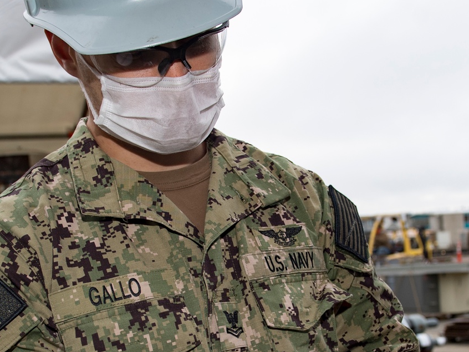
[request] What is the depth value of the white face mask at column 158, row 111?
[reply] About 118.5 centimeters.
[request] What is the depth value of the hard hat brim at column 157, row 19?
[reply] About 116.8 centimeters.
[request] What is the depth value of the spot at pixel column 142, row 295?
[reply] About 114.0 centimeters.
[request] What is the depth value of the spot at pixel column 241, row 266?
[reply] About 119.6 centimeters.
